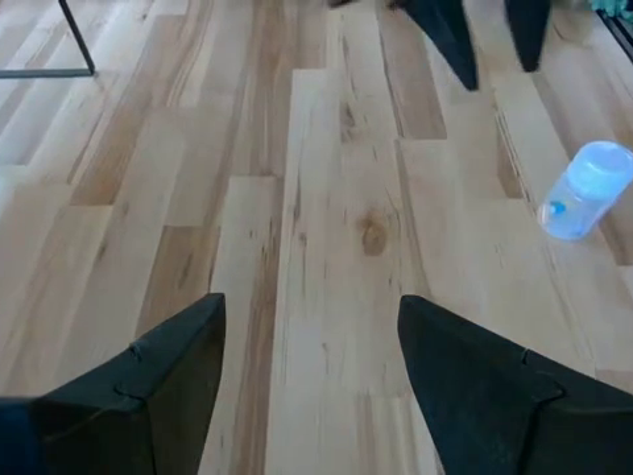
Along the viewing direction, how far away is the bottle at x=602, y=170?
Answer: Around 9.5 in.
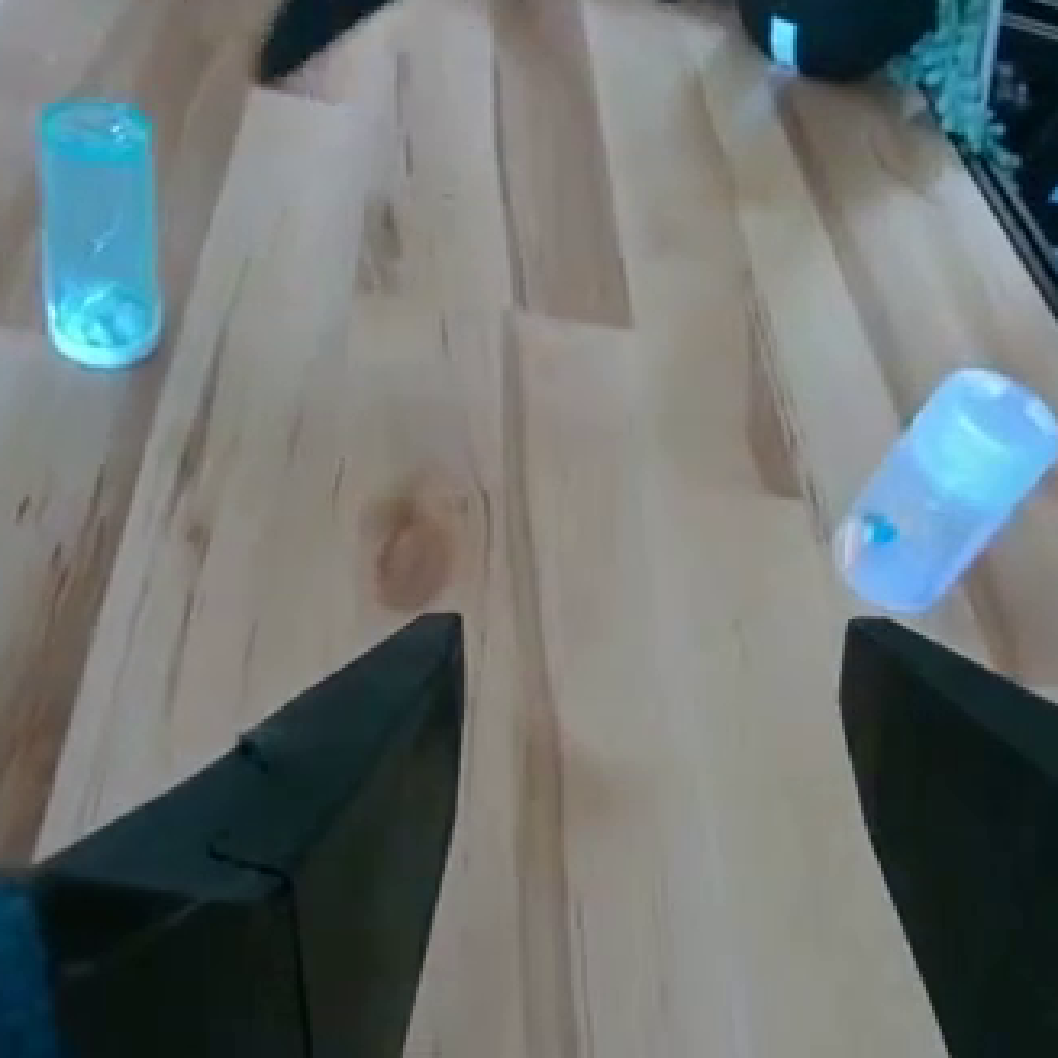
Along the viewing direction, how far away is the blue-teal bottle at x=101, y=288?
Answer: Around 9.8 in.
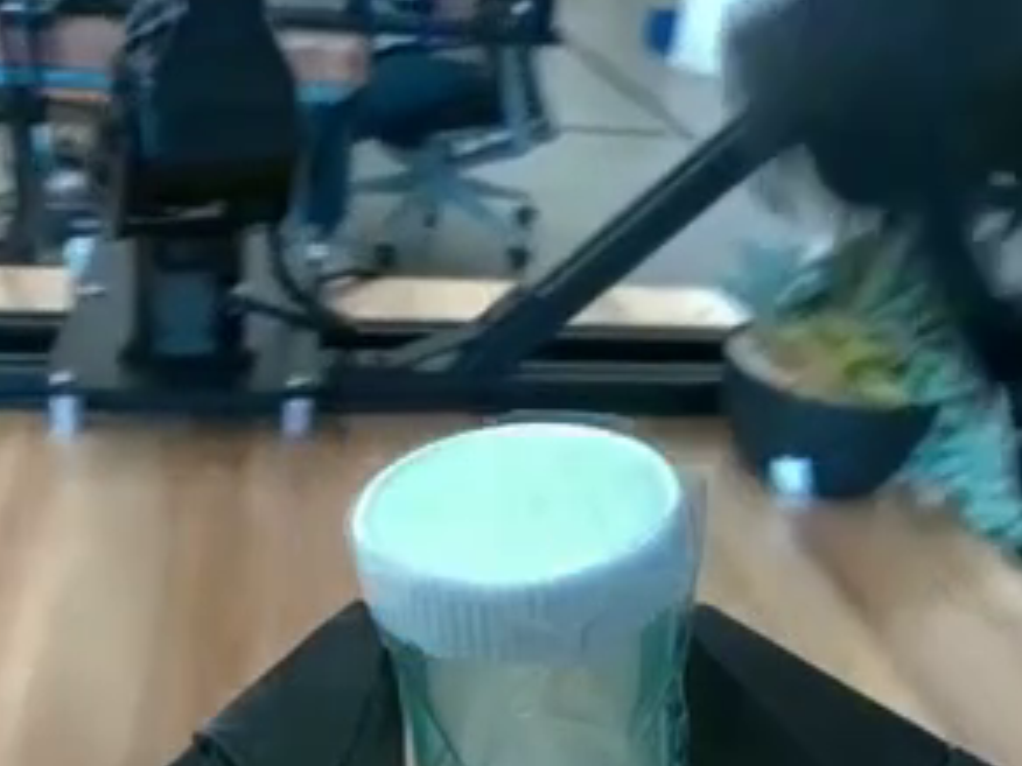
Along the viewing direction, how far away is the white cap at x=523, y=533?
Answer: Around 3.7 in.
